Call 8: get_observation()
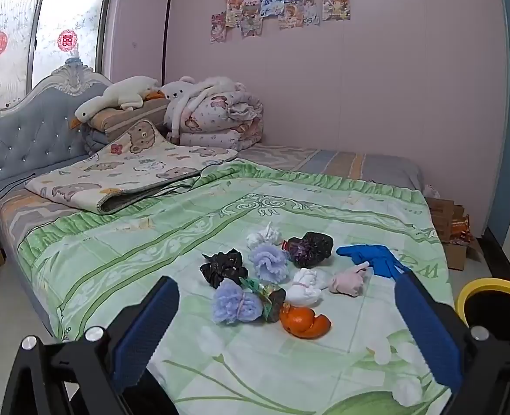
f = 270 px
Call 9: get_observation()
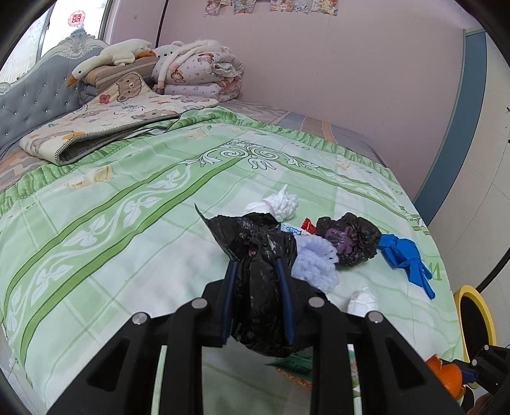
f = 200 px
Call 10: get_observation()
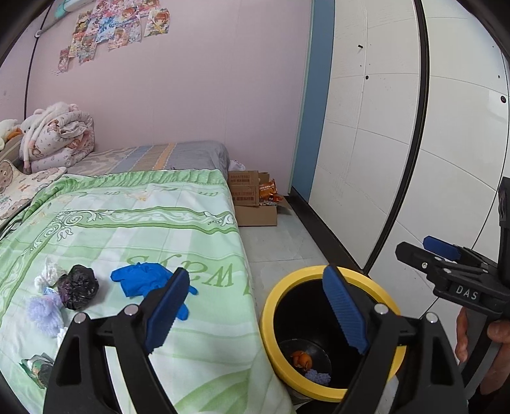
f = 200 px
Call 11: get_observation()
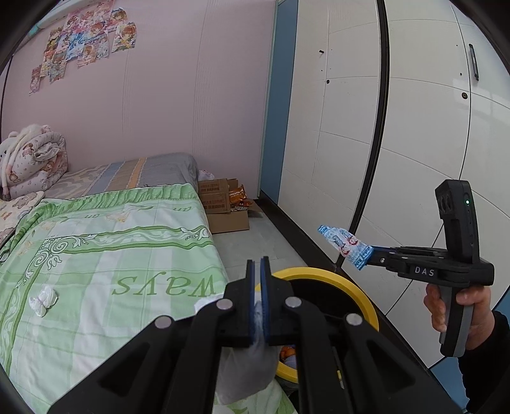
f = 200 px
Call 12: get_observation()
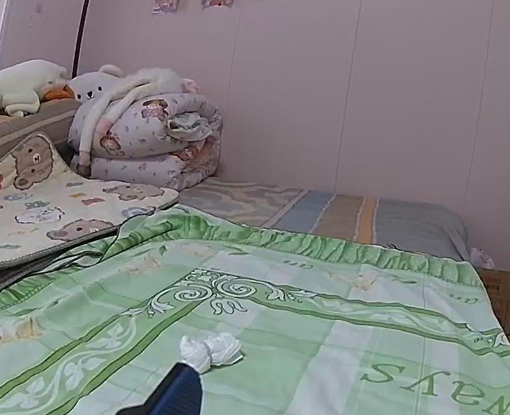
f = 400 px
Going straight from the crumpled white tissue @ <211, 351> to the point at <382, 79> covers 60.8 inches.
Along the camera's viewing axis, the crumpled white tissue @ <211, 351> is 19.4 inches out.
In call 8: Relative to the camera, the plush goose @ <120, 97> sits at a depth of 63.7 inches.
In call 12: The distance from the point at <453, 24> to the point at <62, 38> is 89.0 inches.
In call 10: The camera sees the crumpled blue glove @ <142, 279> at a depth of 10.1 inches.
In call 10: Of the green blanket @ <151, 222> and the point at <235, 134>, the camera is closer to the green blanket @ <151, 222>.
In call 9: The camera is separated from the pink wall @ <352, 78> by 45.7 inches.
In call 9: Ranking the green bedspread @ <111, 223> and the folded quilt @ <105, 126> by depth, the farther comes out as the folded quilt.
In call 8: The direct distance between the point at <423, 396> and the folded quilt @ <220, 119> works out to 64.6 inches.
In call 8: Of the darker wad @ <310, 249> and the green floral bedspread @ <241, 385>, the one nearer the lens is the green floral bedspread.
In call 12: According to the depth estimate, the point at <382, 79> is 66.3 inches from the camera.
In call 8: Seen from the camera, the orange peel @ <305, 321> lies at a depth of 12.8 inches.
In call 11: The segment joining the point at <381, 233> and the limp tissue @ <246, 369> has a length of 31.9 inches.
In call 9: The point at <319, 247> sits 6.9 inches from the camera.
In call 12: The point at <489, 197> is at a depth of 61.9 inches.
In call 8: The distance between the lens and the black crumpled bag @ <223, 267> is 17.0 inches.
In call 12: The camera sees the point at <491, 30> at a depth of 56.5 inches.
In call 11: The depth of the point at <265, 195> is 70.0 inches.
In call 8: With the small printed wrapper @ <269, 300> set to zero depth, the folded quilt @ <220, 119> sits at 49.3 inches.
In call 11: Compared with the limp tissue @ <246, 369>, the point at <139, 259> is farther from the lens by 12.2 inches.
